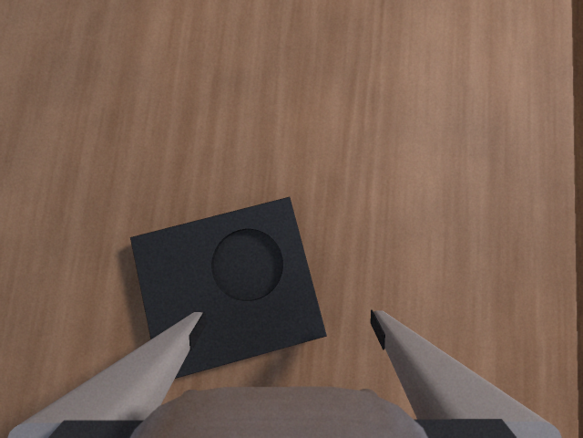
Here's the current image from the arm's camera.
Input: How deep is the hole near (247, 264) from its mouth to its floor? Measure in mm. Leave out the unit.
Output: 5
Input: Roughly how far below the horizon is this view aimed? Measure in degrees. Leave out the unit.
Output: 83
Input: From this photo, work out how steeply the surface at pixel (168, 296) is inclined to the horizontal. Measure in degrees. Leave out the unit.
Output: 0
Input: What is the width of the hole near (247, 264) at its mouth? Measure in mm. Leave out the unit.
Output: 36
